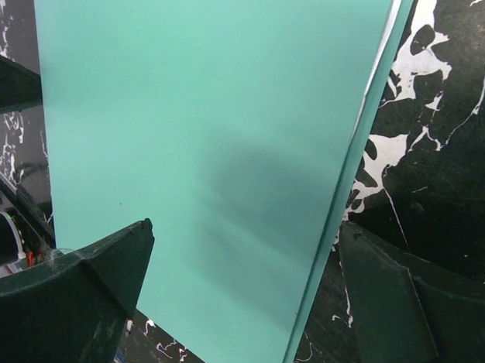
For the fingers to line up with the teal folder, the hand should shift 1.9 centimeters to the left.
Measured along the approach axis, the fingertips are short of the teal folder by 6.8 centimeters.
